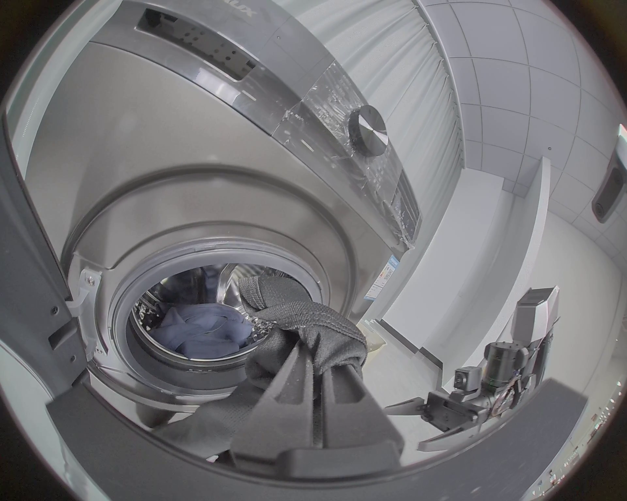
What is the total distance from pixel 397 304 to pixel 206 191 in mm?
2533

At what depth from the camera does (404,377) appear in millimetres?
1167

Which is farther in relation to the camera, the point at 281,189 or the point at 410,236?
the point at 410,236

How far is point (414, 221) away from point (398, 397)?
1315 millimetres

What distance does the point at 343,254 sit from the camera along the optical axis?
0.257 metres

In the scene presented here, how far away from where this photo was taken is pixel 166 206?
0.111 meters

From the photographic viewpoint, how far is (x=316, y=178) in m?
0.164

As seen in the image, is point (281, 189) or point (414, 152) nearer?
point (281, 189)

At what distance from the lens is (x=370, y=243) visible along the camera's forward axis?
0.267 metres

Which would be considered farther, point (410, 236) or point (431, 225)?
point (431, 225)

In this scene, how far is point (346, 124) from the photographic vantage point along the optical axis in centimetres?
14.7

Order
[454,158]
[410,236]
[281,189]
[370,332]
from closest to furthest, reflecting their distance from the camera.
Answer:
[281,189]
[410,236]
[370,332]
[454,158]

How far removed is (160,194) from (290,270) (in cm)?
15.6

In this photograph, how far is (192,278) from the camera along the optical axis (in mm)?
415

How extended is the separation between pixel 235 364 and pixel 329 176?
406mm

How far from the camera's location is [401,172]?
0.784 ft

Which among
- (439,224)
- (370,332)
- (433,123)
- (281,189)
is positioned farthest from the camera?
(439,224)

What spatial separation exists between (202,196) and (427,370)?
94.31 inches

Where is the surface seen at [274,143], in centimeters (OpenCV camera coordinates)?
(-3.2, -9.0, 12.6)

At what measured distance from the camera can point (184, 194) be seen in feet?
0.382

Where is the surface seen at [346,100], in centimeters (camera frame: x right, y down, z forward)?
(3.4, -15.7, 13.9)

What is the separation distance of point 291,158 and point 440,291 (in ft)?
8.217

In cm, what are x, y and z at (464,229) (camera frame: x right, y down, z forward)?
(210.3, -29.0, 185.5)
